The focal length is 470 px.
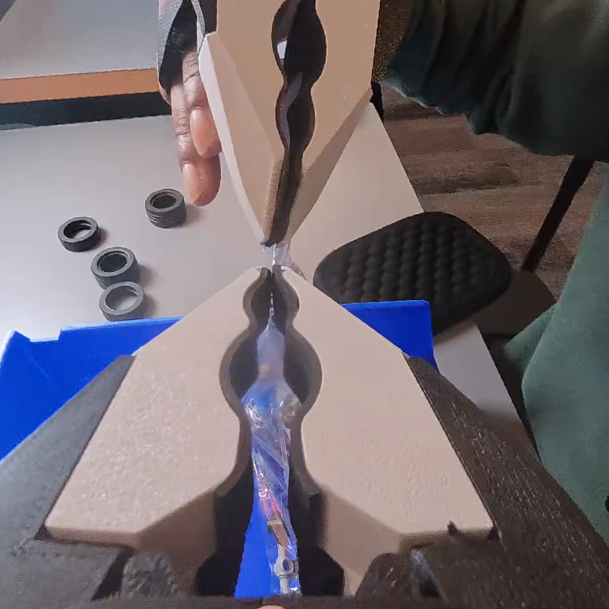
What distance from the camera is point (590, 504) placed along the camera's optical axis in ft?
1.01

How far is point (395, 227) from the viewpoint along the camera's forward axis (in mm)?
492

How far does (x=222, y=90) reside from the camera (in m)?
0.14

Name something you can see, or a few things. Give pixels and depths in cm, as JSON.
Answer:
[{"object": "blue bin", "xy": [4, 422], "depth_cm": 27.8}]

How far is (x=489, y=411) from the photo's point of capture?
38.3 cm

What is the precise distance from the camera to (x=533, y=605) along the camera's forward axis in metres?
0.06

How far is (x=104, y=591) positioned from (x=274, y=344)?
0.09 meters

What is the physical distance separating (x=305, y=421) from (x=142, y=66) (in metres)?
0.68

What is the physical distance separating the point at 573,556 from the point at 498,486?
0.47 inches

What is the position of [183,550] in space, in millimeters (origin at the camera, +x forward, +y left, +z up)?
(66, 18, -36)

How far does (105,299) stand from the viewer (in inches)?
17.09

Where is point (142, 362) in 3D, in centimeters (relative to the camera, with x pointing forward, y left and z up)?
(9.2, 3.3, -1.2)

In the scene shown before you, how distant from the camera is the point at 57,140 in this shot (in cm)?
63.1

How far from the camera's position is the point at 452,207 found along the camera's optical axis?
1.70m
